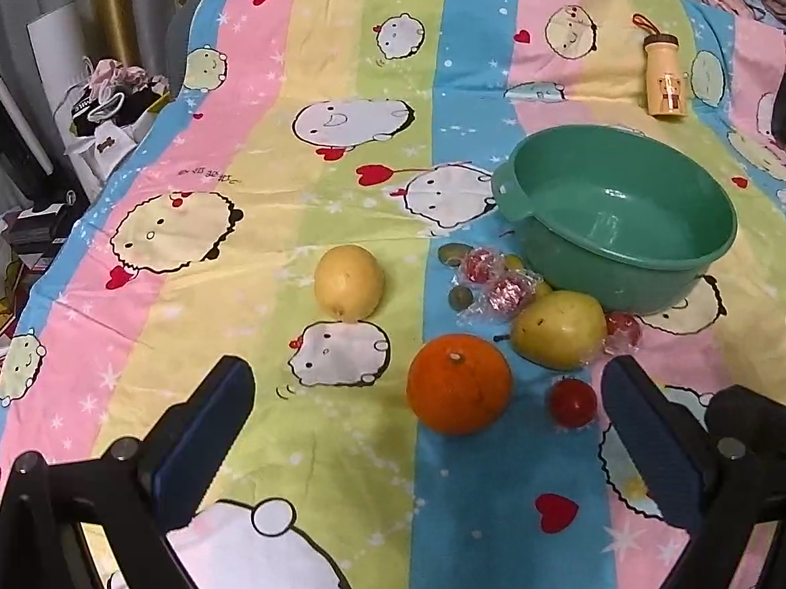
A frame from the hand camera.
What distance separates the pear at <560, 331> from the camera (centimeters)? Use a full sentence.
By my estimate, the pear at <560, 331> is 25.2 centimetres from the camera.

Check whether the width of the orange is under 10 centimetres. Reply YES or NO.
YES.

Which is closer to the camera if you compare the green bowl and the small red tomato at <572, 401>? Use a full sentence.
Of the small red tomato at <572, 401> and the green bowl, the one nearer the lens is the small red tomato.

